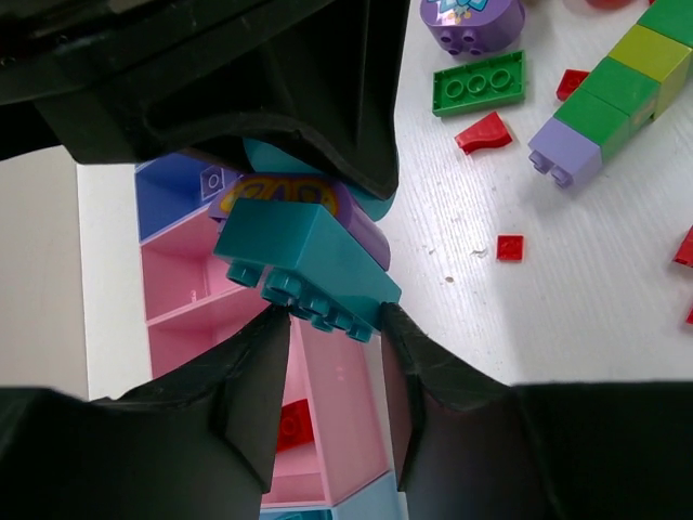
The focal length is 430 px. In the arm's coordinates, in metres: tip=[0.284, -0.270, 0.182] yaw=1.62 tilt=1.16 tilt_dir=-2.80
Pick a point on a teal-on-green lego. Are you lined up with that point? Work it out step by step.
Teal-on-green lego: pixel (321, 273)
Going straight down, the gripper lands at: (479, 326)
Error right in the picture ≈ 0.019 m, ignoring height (the point only appears left of the landing spot because of the viewpoint)
Error up in the picture ≈ 0.008 m
Picture right, in the arm's axes = (cos(yaw), sin(yaw)) = (cos(1.62), sin(1.62)) = (-0.049, 0.999)
Picture up, in the arm's axes = (-sin(yaw), cos(yaw)) = (-0.999, -0.049)
Move = error right × picture right + error up × picture up = 0.019 × (-0.049, 0.999) + 0.008 × (-0.999, -0.049) = (-0.009, 0.019) m
Goal = tip + move = (0.284, -0.270) + (-0.009, 0.019) = (0.275, -0.251) m
Distance to move = √((-0.009)² + 0.019²) = 0.021 m
Lined up (within 0.02 m)? 0.021 ≥ 0.02, so no
